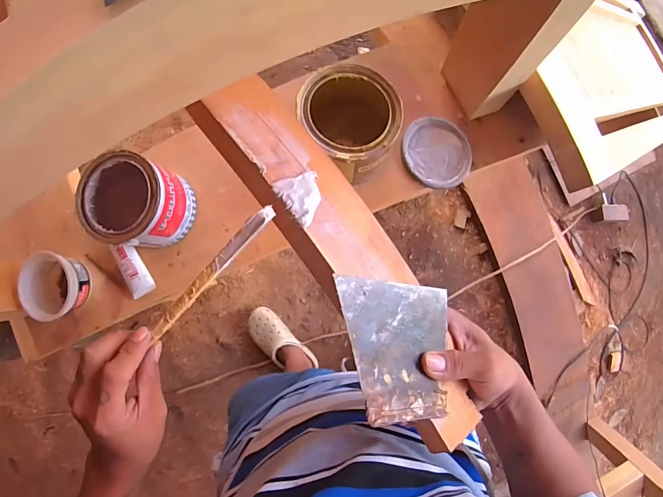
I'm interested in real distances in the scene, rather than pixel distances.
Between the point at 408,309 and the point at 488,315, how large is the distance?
1.097 metres

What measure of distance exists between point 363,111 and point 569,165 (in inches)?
10.81

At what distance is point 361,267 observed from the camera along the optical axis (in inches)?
11.46

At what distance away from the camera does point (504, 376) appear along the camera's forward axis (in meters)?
0.308

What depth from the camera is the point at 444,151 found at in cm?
53.3

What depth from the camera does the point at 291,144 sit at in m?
0.299

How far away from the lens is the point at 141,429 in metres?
0.265

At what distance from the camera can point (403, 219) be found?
1.262 meters

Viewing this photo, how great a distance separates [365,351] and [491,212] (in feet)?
3.522

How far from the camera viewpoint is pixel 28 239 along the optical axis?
532 mm

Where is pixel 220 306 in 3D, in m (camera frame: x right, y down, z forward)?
(-0.344, 0.178, 1.273)

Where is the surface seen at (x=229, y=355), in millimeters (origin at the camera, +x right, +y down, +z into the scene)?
(-313, 334, 1260)

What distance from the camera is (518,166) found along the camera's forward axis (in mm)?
1242

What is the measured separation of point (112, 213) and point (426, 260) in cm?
99.5

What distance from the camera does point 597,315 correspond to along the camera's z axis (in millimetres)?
1259

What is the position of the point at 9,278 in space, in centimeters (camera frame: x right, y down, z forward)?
(-44.1, 2.9, 46.2)
